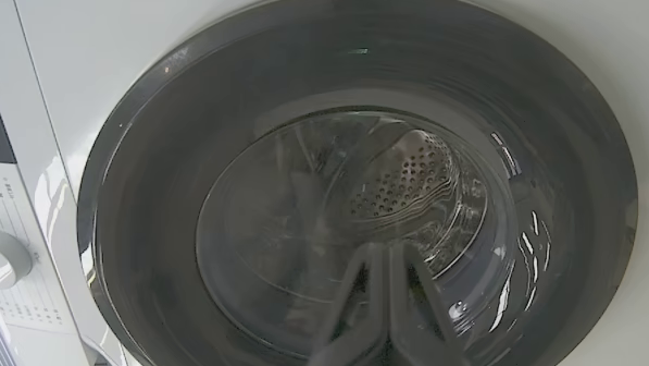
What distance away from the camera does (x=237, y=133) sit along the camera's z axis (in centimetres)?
42.9

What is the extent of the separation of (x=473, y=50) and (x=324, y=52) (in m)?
0.10

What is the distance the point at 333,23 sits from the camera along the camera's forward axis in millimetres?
365

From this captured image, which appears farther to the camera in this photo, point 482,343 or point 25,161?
point 482,343

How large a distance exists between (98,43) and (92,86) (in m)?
0.04

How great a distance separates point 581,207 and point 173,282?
0.37 m

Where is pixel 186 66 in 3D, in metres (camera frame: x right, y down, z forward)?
(-0.094, -0.079, 0.378)

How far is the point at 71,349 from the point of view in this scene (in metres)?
0.57

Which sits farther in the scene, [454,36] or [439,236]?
[439,236]

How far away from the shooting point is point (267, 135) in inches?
17.70

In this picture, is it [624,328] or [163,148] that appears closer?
[163,148]

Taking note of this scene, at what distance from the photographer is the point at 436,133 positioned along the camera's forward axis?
45.8 centimetres

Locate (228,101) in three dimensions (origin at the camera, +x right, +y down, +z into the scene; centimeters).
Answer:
(-7.0, -6.0, 40.3)

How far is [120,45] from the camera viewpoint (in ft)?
1.35

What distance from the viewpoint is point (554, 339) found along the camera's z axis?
52.2cm

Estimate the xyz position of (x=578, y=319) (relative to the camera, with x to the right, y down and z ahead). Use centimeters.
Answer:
(25.0, 13.4, 50.6)

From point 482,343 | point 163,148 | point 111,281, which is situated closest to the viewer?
point 163,148

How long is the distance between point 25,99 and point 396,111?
28.5 centimetres

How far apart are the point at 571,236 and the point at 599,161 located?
3.19 inches

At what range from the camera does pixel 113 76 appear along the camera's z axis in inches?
16.71

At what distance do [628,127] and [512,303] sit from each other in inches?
7.94

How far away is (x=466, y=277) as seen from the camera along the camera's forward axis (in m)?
0.56

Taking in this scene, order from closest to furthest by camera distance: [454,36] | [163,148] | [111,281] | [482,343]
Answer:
[454,36] → [163,148] → [111,281] → [482,343]
